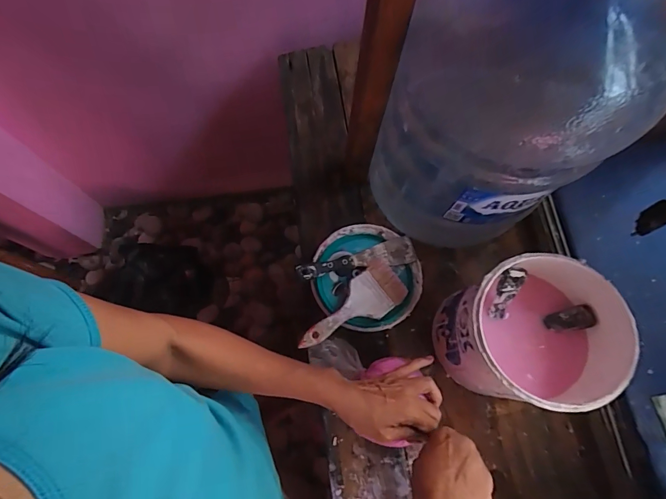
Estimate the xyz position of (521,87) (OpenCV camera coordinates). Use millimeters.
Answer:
(167, -146, 363)

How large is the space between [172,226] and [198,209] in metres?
0.127

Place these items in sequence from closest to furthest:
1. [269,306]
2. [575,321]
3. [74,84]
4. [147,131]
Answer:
[575,321] → [74,84] → [147,131] → [269,306]

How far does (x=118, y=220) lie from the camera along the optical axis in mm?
1420

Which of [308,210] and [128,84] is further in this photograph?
[128,84]

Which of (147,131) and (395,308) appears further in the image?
(147,131)

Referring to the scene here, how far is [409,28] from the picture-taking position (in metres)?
0.397

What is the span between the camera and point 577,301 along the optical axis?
538 millimetres

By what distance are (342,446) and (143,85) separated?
100.6 centimetres

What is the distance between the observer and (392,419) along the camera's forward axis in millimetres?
443

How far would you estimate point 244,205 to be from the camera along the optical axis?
57.77 inches

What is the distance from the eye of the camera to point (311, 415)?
1.224m

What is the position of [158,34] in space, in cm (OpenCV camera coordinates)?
(-40.5, -49.6, 83.8)

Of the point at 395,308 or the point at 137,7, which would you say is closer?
the point at 395,308

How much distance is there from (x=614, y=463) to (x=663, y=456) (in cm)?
5.8

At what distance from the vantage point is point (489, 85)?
1.247ft

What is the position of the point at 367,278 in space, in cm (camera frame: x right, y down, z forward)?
(5.4, 4.8, 62.3)

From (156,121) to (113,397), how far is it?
1110 mm

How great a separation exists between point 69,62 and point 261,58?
468mm

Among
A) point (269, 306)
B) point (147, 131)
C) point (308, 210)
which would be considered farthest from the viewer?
point (269, 306)

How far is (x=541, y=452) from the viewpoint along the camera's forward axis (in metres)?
0.606

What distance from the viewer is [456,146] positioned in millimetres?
421

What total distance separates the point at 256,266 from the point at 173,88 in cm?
66.1
